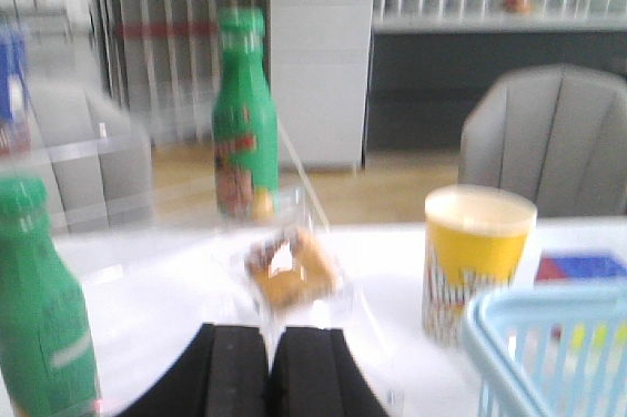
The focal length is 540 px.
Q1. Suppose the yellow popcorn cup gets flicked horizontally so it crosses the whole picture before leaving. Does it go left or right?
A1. left

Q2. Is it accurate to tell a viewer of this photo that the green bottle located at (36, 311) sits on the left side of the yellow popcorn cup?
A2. yes

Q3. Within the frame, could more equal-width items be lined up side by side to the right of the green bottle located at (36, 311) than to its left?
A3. yes

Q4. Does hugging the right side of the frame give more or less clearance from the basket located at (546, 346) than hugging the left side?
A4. less

